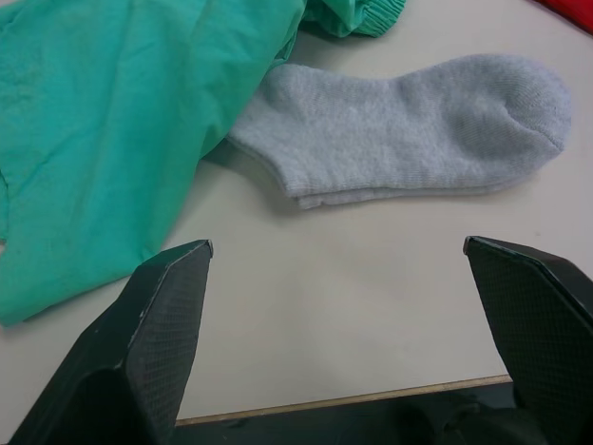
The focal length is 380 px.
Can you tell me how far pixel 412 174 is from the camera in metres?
0.19

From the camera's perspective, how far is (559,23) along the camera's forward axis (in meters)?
0.25

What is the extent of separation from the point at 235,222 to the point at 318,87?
9.3cm

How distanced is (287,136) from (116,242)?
0.10 meters

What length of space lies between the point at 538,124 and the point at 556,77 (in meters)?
0.04

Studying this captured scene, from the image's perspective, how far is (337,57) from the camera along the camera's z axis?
24.7 cm

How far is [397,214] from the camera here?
0.603 ft

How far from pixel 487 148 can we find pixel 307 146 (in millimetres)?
90

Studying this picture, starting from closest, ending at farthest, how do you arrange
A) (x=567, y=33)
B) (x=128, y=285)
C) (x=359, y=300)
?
(x=128, y=285) → (x=359, y=300) → (x=567, y=33)

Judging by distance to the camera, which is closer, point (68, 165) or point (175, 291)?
point (175, 291)

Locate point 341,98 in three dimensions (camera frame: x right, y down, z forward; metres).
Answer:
(0.026, -0.070, 0.211)

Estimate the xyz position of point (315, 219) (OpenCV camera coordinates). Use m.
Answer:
(0.009, -0.002, 0.189)

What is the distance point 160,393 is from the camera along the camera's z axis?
6.4 centimetres

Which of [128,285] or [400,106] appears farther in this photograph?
[400,106]

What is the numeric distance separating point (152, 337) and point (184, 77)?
0.16m

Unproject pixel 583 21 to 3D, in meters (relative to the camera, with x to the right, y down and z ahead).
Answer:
(0.197, -0.139, 0.254)

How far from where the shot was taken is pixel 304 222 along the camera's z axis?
189 mm

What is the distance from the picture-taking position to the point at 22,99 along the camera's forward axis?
231 mm

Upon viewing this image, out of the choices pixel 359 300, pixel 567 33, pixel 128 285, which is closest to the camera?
pixel 128 285

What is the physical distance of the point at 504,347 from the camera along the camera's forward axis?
8.2 centimetres

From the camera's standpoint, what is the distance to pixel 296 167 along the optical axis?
0.19 m

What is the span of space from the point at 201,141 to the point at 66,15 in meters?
0.17

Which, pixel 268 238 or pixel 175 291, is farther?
pixel 268 238
